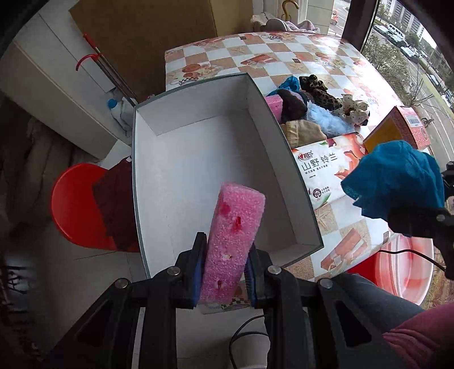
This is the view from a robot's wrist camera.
Before I do anything, I need to know how wide the pink foam sponge at pixel 234,244 is. In cm, please. Just the number.
2.2

From this vantage point, how far off is the pink foam sponge at pixel 234,244, in cm? Just the number.
8.5

